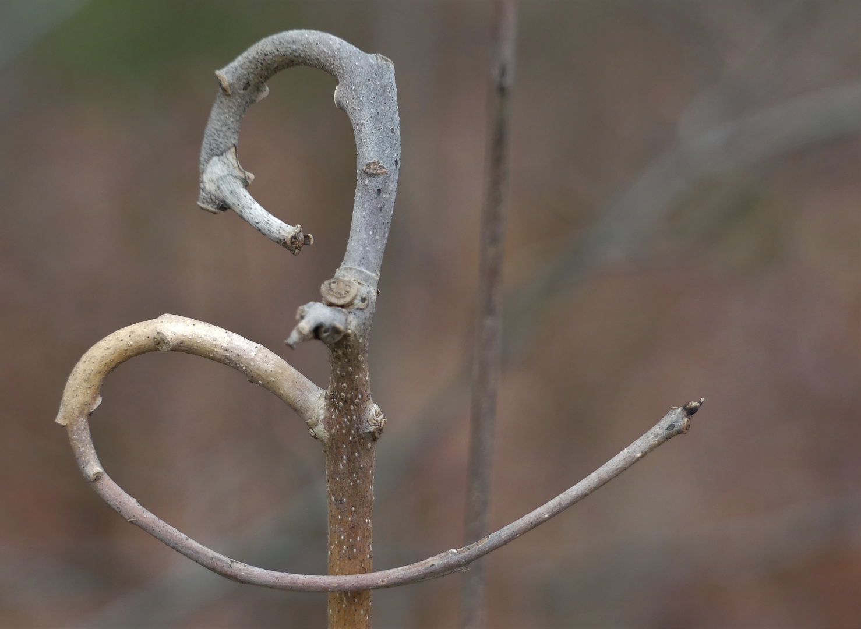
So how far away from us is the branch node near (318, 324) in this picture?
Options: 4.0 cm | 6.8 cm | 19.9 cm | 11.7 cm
19.9 cm
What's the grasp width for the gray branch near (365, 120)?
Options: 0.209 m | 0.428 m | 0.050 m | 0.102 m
0.050 m
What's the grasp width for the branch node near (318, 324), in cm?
0.9 cm.
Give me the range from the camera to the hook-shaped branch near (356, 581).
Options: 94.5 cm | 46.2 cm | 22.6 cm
22.6 cm
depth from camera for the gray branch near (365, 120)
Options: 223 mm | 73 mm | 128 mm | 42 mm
223 mm
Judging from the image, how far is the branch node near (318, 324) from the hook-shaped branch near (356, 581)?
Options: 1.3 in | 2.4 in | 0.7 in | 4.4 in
2.4 in
